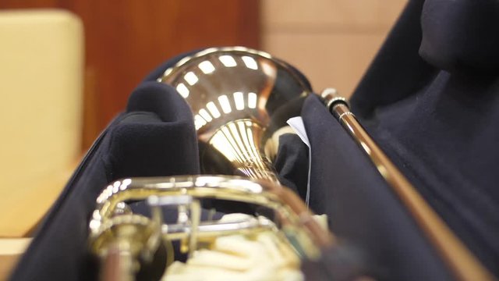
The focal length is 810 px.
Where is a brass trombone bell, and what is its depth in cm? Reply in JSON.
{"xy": [237, 106], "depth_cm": 104.2}
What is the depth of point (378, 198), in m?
0.73
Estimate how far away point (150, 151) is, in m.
0.92
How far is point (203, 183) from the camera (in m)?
0.77
